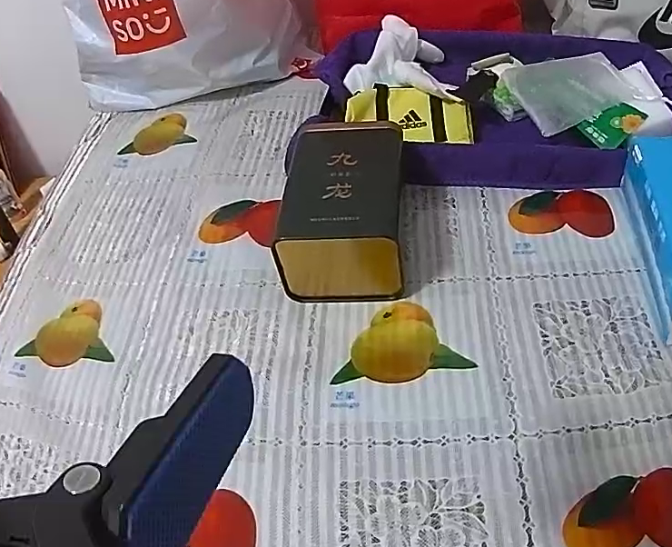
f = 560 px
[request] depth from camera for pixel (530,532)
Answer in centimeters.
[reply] Approximately 25.8 cm
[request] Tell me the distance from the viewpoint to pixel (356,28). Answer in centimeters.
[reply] Approximately 57.1 cm
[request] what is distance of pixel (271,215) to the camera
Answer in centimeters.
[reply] Approximately 44.6 cm
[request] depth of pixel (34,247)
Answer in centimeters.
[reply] Approximately 46.5 cm
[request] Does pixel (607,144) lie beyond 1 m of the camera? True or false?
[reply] False
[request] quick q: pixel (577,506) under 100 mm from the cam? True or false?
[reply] False
